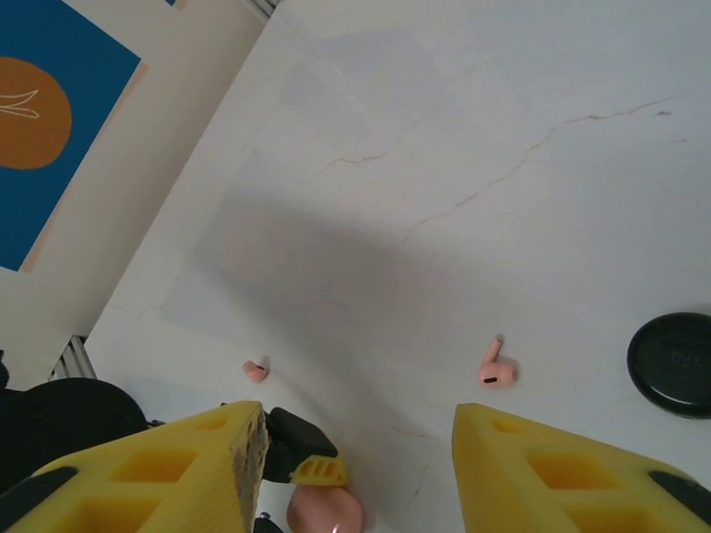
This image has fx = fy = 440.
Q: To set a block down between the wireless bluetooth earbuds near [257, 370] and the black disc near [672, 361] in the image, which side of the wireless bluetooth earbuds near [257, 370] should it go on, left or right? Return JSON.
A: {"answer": "right"}
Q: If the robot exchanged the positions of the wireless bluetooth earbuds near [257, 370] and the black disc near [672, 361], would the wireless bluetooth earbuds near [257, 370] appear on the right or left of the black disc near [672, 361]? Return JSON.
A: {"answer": "right"}
